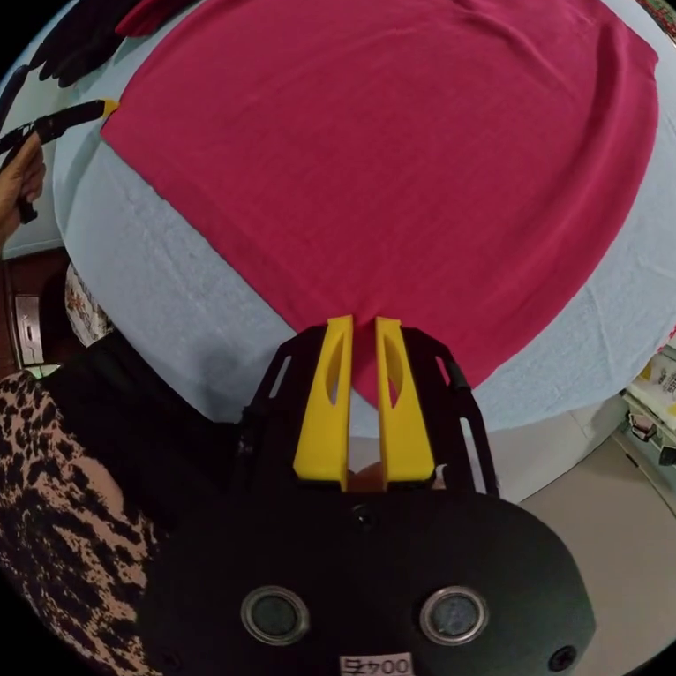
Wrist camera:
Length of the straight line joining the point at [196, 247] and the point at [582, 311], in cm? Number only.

32.2

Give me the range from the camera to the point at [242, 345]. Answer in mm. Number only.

186

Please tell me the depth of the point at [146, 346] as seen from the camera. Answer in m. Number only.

0.209

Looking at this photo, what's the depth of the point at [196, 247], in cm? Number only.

17.7

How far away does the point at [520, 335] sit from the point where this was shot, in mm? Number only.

143

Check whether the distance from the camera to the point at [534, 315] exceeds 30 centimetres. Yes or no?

No

